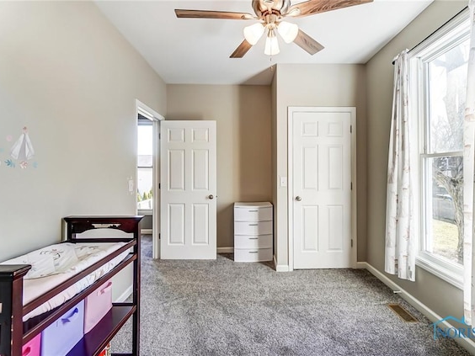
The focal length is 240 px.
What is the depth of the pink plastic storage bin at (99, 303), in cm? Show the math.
Endpoints: (109, 280), (85, 333)
Physical size ~ 32.2 cm
Size in the image = sqrt((109 - 85)**2 + (333 - 280)**2) = 58 px
Distance from the camera = focal length * physical size / size in the image = 240 * 32.2 / 58 = 133.2 cm
